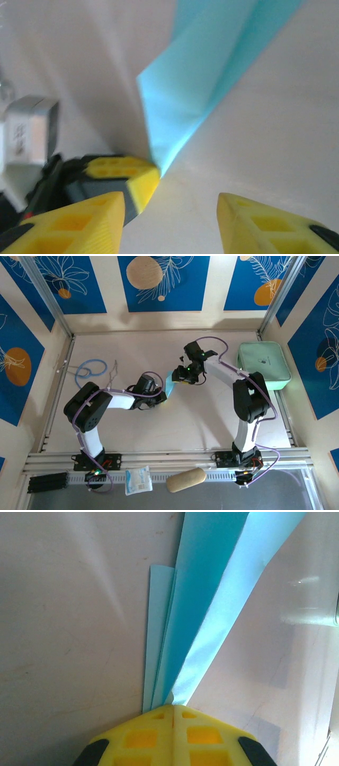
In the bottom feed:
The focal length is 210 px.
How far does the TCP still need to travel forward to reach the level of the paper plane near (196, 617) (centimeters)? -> about 0.6 centimeters
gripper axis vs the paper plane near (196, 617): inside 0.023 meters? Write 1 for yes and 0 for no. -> 0
